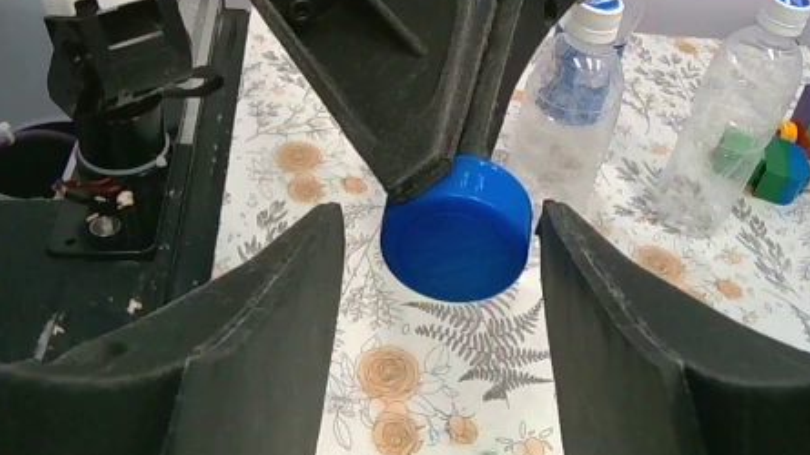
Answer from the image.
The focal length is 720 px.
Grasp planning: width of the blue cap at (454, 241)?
3.1 cm
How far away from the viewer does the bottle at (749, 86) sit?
51.1 cm
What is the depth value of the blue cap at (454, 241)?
13.6 cm
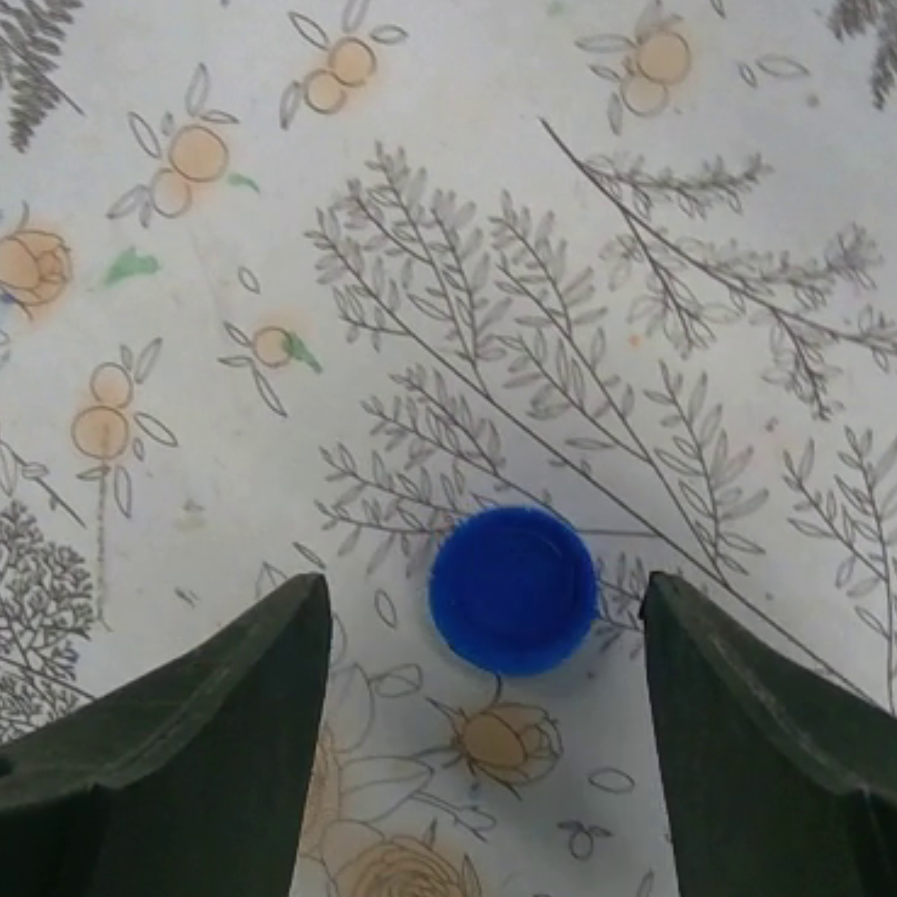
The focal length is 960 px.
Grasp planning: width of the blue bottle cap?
3.1 cm
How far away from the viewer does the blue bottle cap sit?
17.7 cm
